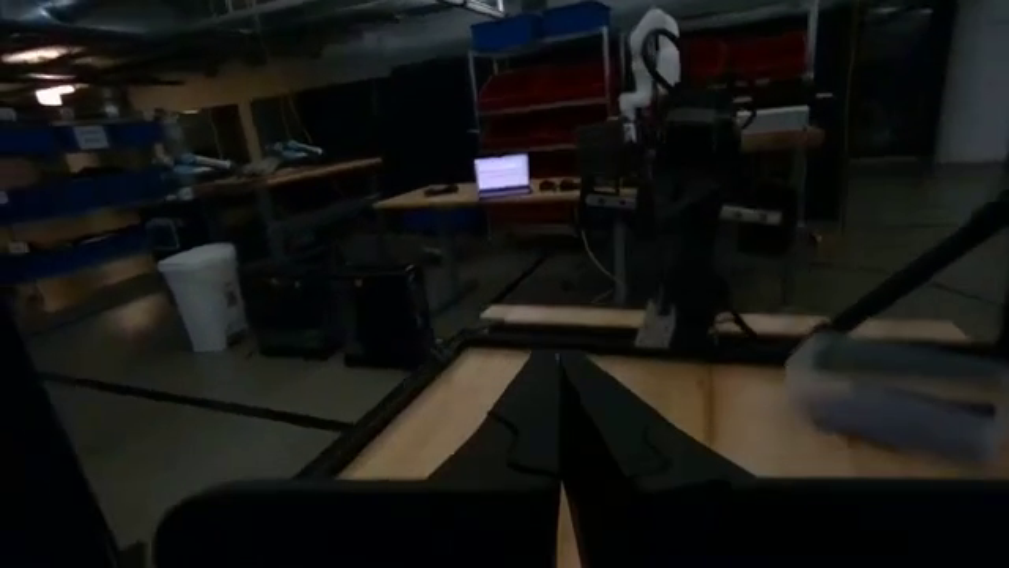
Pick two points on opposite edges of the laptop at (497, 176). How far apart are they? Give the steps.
Real span: about 30.4 cm
Edges: (477, 179), (529, 173)
Apparent span = sqrt((529 - 477)^2 + (179 - 173)^2) = 52 px
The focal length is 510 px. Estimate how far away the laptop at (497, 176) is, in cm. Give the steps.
Depth = focal length * real span / apparent span = 510 * 30.4 / 52 = 298.2 cm
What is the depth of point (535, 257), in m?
4.106
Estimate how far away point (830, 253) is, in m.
3.431
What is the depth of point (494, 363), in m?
0.812
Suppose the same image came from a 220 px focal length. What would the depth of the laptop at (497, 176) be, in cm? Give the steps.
Depth = focal length * real span / apparent span = 220 * 30.4 / 52 = 128.6 cm
